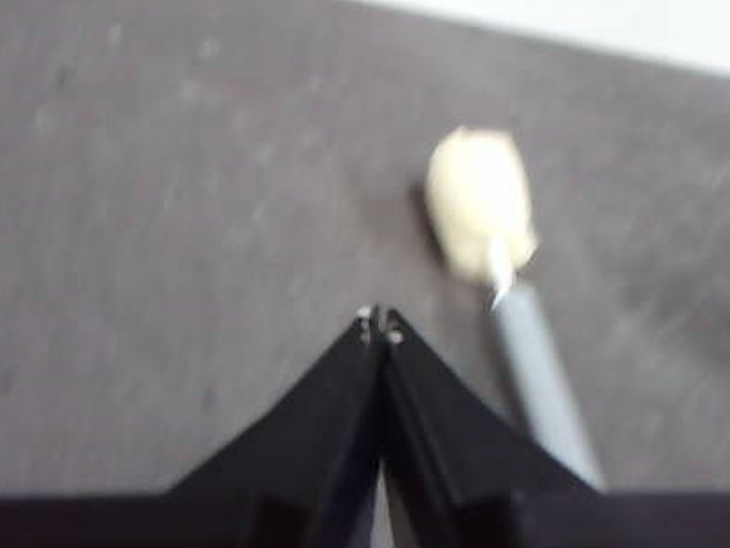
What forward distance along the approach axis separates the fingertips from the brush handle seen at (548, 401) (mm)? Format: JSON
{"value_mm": 172}
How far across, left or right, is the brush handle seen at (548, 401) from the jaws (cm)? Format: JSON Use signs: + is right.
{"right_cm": 7.1}
